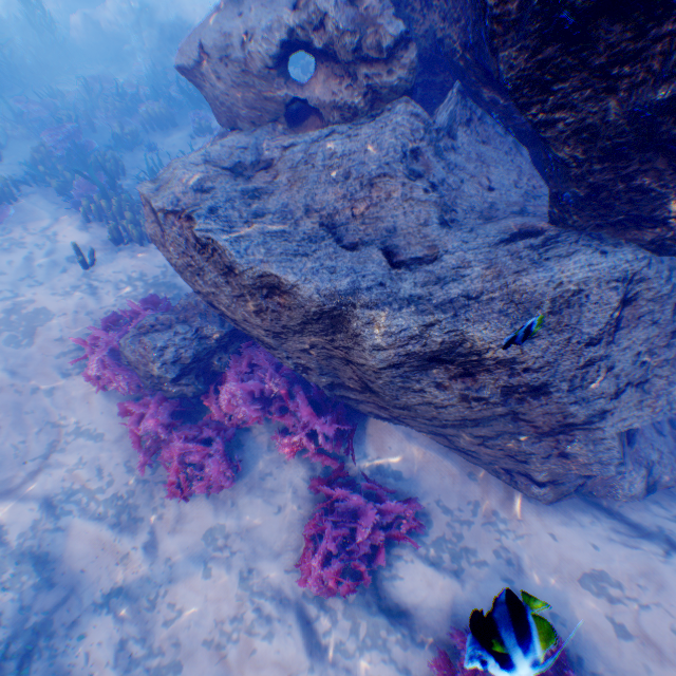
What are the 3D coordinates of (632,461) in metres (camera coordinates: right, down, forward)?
(4.51, 1.89, 5.18)

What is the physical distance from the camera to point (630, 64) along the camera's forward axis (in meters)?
2.22

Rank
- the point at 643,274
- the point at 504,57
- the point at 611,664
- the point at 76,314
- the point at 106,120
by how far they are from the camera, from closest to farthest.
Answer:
the point at 504,57 → the point at 643,274 → the point at 611,664 → the point at 76,314 → the point at 106,120

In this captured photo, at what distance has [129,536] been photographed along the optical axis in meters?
5.32

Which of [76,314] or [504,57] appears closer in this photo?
[504,57]

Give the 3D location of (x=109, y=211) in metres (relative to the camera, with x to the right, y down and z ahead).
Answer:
(-6.17, -3.41, 9.12)

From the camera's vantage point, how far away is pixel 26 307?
736 centimetres

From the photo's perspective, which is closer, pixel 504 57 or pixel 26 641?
pixel 504 57

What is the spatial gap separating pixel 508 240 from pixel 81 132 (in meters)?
13.4

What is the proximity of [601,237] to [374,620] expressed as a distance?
5610mm

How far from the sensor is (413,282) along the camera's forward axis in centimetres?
372

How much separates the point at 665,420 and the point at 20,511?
11039 mm

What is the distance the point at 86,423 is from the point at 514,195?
26.6ft

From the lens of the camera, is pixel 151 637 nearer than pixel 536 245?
No

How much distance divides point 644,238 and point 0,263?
39.9ft

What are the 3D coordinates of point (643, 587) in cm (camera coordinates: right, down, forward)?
(386, 315, 426)

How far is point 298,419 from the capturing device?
5.80 m

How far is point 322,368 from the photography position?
497 centimetres

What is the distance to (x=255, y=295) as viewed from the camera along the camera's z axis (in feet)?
13.8

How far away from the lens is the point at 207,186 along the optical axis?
177 inches

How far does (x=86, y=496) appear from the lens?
5621 mm

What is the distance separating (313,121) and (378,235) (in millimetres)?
2654

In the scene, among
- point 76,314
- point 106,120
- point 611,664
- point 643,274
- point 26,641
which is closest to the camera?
point 643,274
